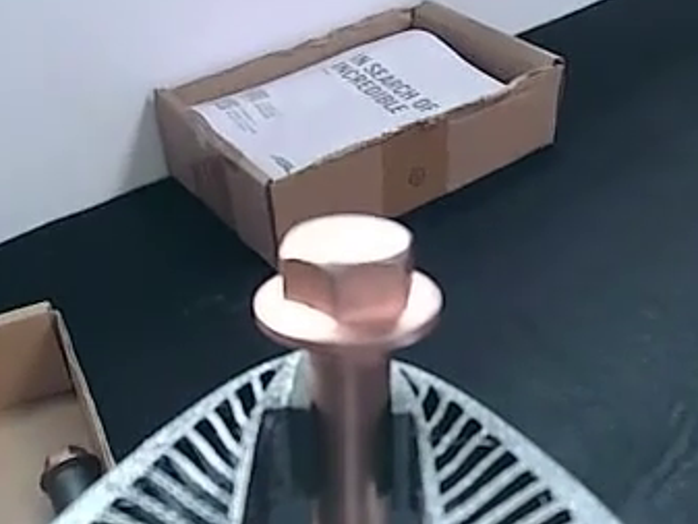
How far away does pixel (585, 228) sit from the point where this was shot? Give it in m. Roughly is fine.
0.51 meters, roughly.
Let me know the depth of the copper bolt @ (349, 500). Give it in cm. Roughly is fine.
It's about 13 centimeters away.
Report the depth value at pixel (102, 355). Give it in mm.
I'd estimate 448 millimeters.
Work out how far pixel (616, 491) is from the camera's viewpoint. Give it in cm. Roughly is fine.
It's roughly 36 centimeters from the lens.
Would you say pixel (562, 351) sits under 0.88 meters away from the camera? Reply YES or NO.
YES
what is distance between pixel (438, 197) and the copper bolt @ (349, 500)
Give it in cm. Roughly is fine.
Somewhere around 42 centimeters.
